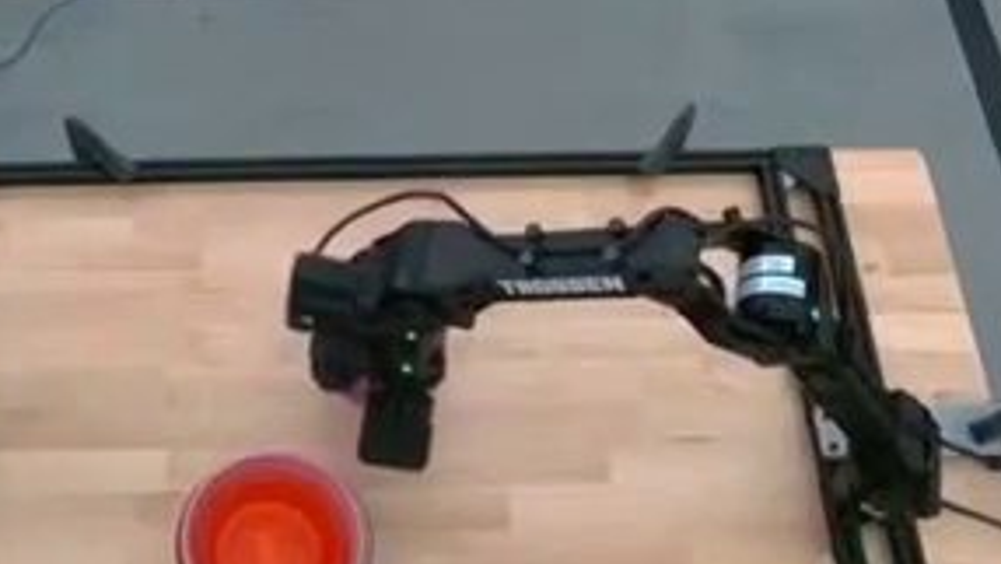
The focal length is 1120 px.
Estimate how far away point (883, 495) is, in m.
0.93
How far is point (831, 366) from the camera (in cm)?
80.0
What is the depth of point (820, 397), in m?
0.85
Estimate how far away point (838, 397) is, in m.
0.84
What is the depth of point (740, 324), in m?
0.73
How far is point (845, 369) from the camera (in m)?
0.81
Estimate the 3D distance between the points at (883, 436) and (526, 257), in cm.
33.9
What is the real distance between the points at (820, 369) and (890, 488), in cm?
17.9
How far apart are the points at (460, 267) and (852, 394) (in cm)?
31.0
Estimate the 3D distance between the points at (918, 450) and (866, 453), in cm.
4.4
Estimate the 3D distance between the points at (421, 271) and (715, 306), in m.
0.21
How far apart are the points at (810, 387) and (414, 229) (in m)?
0.32
